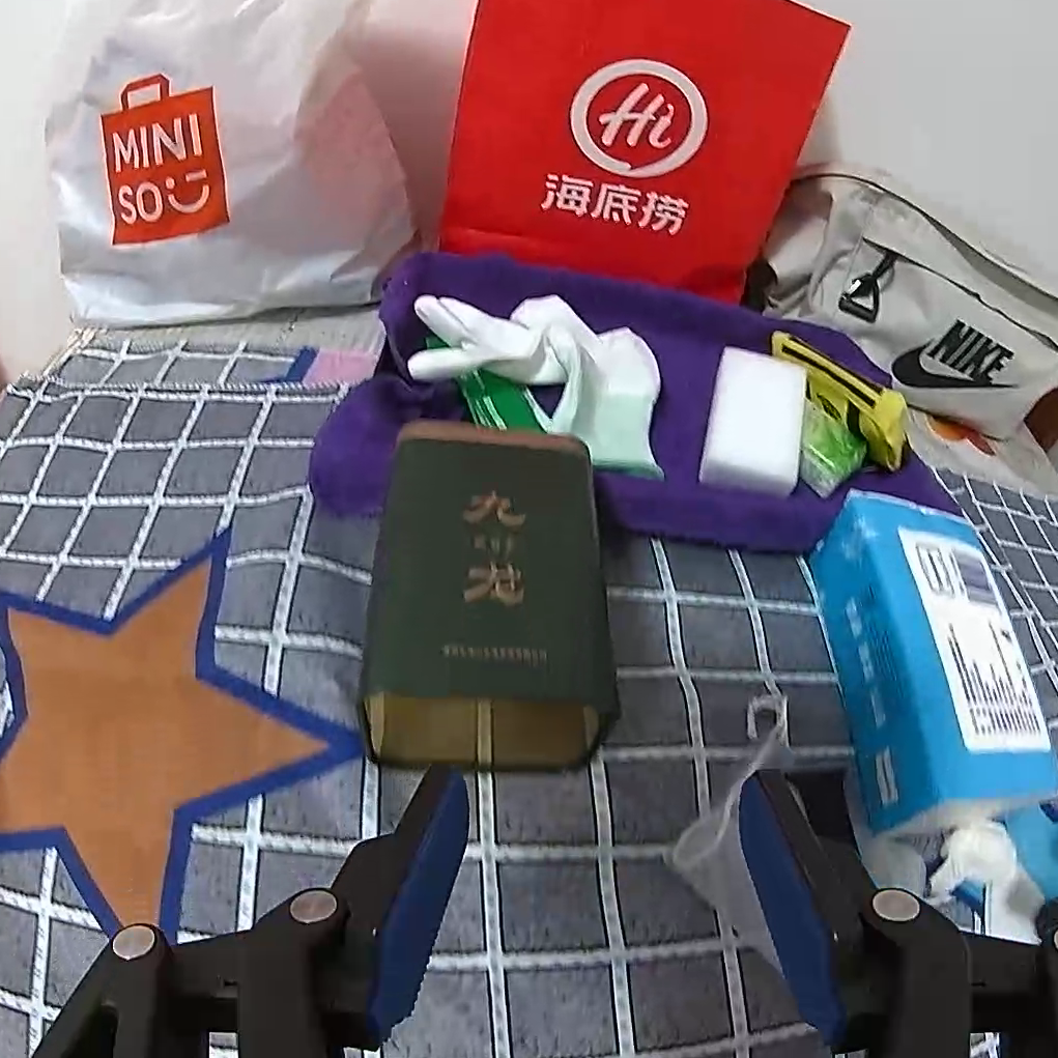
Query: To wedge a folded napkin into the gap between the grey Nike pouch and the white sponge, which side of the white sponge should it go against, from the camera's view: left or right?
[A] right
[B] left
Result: A
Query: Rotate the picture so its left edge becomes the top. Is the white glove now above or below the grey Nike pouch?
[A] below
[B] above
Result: B
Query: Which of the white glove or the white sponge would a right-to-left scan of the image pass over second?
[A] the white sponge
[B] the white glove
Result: B
